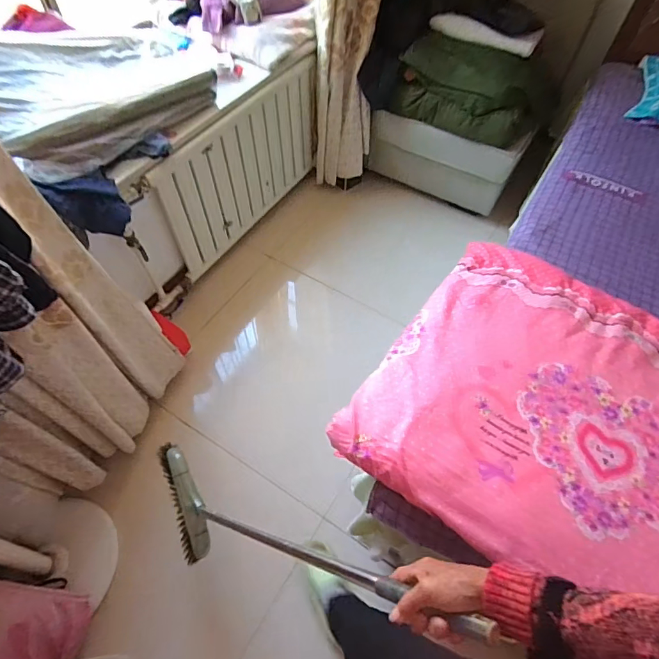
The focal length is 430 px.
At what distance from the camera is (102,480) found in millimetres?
1305

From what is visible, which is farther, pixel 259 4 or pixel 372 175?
pixel 372 175

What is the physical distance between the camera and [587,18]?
169.6cm

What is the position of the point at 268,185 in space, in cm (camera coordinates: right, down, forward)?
(-26.7, -62.9, 187.7)

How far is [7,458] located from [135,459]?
34.6cm

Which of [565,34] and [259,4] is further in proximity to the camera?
[565,34]

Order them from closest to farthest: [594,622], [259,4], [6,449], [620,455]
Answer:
[594,622]
[620,455]
[6,449]
[259,4]

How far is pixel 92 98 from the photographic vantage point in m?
1.231

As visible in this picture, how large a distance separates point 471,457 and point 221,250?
4.399 ft

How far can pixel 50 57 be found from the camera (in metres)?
1.253

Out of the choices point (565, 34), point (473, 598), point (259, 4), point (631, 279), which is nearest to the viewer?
point (473, 598)

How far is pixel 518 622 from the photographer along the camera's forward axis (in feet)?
1.397

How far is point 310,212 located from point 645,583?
179.0 cm

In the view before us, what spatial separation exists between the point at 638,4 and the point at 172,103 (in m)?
1.821

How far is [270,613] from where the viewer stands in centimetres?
126.3

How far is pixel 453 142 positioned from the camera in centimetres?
179.4

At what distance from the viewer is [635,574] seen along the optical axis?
70.7 centimetres

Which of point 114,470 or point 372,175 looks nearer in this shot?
point 114,470

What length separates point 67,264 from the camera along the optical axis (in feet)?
3.464

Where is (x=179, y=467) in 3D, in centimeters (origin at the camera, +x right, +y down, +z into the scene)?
(-37.4, 34.4, 107.3)

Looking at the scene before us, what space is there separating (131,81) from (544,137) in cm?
167.7

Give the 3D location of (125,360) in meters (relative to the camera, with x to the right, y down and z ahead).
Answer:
(-0.610, 0.093, 1.288)

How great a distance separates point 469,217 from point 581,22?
0.837 meters
